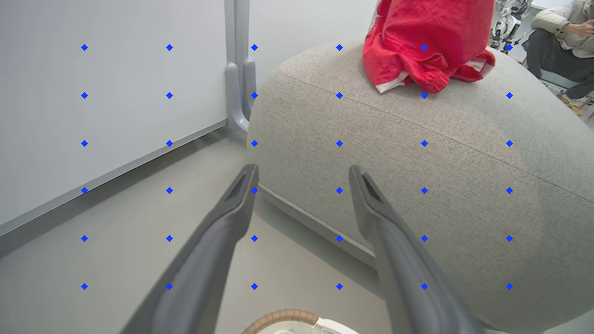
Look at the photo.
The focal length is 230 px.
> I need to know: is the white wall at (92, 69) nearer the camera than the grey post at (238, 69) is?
yes
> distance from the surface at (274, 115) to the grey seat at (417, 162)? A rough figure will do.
Roughly 21 cm in a straight line.
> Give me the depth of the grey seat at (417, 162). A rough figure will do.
Roughly 27 cm.
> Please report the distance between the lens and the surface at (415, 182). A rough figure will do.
27 cm or so.
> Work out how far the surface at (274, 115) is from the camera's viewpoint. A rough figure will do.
About 35 cm from the camera.
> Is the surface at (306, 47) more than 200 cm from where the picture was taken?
no
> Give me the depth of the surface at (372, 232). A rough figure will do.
Its depth is about 8 cm.
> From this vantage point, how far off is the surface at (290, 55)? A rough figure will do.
Its depth is about 79 cm.
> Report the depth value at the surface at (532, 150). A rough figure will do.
About 24 cm.
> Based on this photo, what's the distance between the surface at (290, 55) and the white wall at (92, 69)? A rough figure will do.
Looks like 58 cm.
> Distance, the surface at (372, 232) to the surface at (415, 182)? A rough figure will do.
It comes to 22 cm.
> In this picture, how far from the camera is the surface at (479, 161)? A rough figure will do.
Close to 25 cm.
